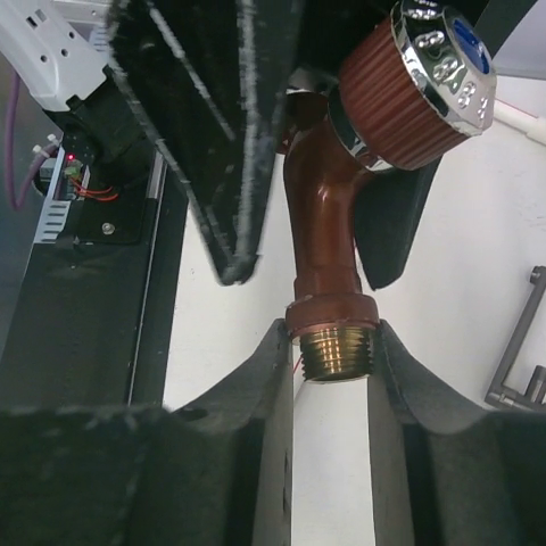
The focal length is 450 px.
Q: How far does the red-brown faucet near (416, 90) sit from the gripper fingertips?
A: about 0.080 meters
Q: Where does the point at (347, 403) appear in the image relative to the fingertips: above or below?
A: below
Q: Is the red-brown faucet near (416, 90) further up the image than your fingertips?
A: yes
